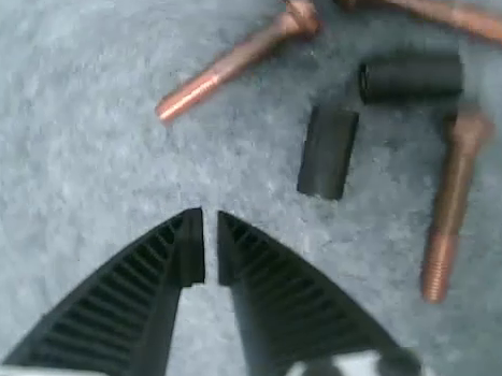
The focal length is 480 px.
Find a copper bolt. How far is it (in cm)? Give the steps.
Pixel: (240, 60)
Edge pixels: (159, 103), (314, 8)
Size in pixels = sqrt((314 - 159)^2 + (103 - 8)^2) = 182 px
Actual size ≈ 7.2 cm
Distance = focal length * actual size / size in pixels = 480 * 7.2 / 182 = 19.0 cm
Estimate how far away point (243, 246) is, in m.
0.116
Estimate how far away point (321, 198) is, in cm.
18.1
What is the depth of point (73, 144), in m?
0.210
